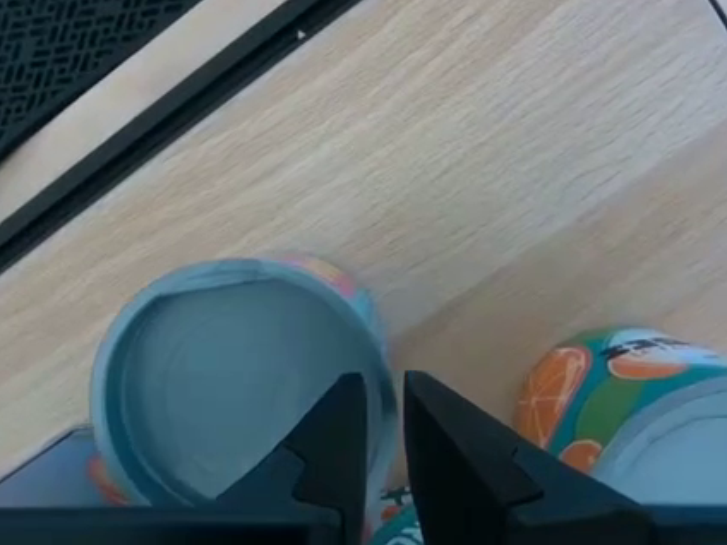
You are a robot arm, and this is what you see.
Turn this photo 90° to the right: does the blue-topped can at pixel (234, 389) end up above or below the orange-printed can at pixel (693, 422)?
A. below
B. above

B. above

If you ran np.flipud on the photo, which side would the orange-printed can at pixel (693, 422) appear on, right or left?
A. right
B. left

A. right

